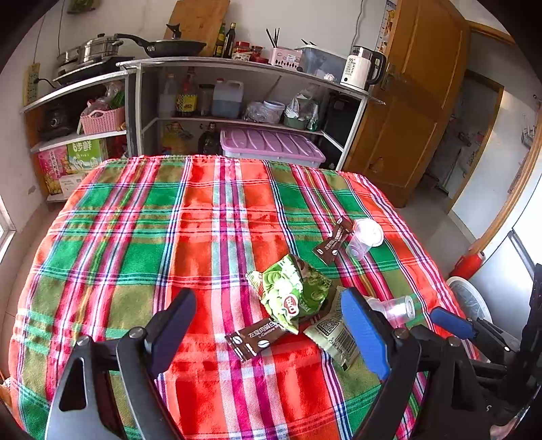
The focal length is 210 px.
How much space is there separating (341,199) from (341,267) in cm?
15.6

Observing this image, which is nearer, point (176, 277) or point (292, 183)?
point (176, 277)

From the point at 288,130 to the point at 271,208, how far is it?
43.07 inches

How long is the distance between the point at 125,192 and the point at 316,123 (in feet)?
3.848

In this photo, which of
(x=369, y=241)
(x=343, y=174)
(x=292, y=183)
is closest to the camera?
(x=369, y=241)

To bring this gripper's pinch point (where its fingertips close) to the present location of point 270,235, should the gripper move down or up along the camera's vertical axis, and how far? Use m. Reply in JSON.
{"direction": "up", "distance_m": 0.032}

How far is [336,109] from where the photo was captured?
1069mm

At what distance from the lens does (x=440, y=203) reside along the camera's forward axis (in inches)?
81.32

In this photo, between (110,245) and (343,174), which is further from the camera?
(343,174)

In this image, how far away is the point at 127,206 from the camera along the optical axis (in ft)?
0.746

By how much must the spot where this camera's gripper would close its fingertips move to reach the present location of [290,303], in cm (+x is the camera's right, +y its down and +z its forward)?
(1.7, 1.8, 2.0)

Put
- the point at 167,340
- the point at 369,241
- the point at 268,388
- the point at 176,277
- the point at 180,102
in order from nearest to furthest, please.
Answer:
the point at 167,340 → the point at 268,388 → the point at 176,277 → the point at 369,241 → the point at 180,102

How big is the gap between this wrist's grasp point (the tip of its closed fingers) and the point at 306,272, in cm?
5.5

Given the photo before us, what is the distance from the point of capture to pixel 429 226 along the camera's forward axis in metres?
1.481

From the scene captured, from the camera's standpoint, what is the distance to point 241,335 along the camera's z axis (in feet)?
0.484

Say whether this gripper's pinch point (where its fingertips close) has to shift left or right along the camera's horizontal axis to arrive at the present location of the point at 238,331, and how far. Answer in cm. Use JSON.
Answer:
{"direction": "left", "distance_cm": 2.3}

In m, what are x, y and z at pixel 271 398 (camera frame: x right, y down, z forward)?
(0.002, 0.122, 0.118)

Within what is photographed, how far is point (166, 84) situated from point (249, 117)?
0.497m

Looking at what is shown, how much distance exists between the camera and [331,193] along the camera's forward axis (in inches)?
13.71

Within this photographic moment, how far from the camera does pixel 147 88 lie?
651mm

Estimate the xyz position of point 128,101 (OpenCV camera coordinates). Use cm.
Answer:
(-54.2, -51.3, 55.3)

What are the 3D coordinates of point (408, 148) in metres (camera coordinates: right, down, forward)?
(0.959, -0.580, 1.106)

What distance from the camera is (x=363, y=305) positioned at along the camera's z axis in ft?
0.295

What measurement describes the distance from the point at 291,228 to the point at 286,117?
1.035m

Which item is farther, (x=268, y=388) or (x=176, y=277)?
(x=176, y=277)

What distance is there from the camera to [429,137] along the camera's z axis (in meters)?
1.051

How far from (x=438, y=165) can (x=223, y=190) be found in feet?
11.644
